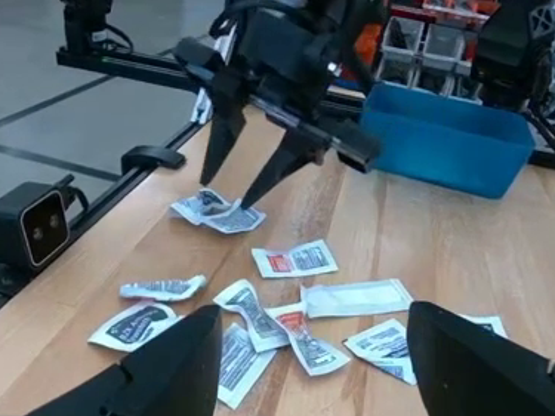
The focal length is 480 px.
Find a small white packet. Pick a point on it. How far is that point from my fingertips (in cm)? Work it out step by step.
Where the fingertips would meet: at (316, 318), depth ≈ 10.9 cm
Small white packet: at (305, 259), depth ≈ 38.5 cm
Ahead = object depth - fingertip depth = 38.5 - 10.9 = 27.6 cm
Right of the fingertips ≈ 1.8 cm
Down from the fingertips ≈ 0.0 cm
Total distance = √(ahead² + right² + down²) = √(27.6² + 1.8² + 0.0²) = 27.7 cm
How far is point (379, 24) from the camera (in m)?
0.410
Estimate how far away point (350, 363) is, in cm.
30.2
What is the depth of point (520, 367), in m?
0.072
